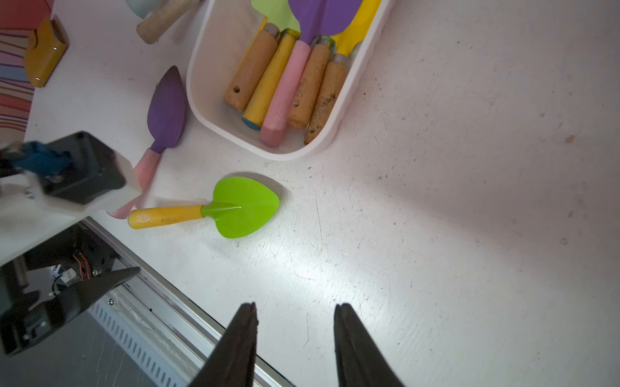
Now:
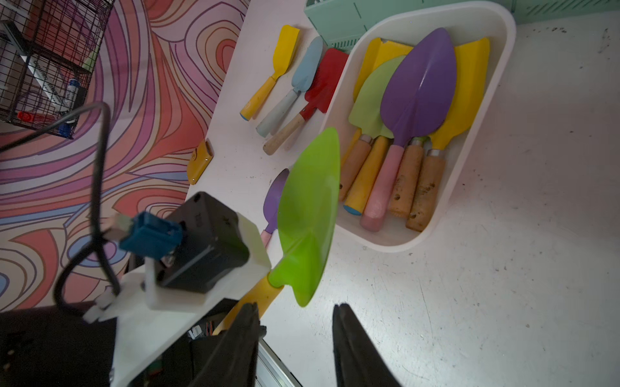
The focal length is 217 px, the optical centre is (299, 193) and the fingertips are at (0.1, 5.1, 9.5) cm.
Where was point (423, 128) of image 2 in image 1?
[331, 27]
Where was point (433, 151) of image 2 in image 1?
[337, 56]
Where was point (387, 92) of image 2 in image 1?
out of view
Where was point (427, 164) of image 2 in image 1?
[330, 71]
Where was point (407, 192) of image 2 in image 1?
[307, 99]
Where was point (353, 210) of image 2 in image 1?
[251, 123]
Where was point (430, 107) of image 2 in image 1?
[339, 2]
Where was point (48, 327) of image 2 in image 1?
out of view
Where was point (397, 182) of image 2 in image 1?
[299, 87]
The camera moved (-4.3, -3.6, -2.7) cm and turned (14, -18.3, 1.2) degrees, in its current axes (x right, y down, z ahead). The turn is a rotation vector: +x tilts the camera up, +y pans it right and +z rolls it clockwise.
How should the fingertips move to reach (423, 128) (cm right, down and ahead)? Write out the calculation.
Match in image 1: (331, 27)
Lens distortion: small
Corrected for the turn = (331, 27) rotated by (-14, 18.3, -1.2) degrees = (395, 87)
Disparity in y = 87 - 128 = -41 px
Pixels from centre = 87 - 193 = -106 px
Depth = (focal length * move down - pixels from centre * move ahead) / disparity = (217 * (-3.6) - (-106) * (-2.7)) / (-41) = (-781.2 - 286.2) / (-41) = -1067.4 / (-41) = 26.0 cm
Right of the camera ~ 14.9 cm
Down from the camera ~ -7.2 cm
From the fingertips = (right, down, depth) - fingertips = (14.9, -7.2, 26.0) - (0.1, 5.1, 9.5) = (14.8, -12.3, 16.5) cm
If I closed now, would that point be between the fingertips? no
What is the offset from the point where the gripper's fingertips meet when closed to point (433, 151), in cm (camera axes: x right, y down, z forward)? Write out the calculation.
Match in image 1: (337, 56)
Lens distortion: small, but non-square pixels can throw off triangulation
Depth ~ 24.2 cm
Right of the camera ~ 15.1 cm
Down from the camera ~ -4.4 cm
From the fingertips = (right, down, depth) - fingertips = (15.1, -4.4, 24.2) - (0.1, 5.1, 9.5) = (15.0, -9.5, 14.7) cm
If I closed now, would that point be between the fingertips? no
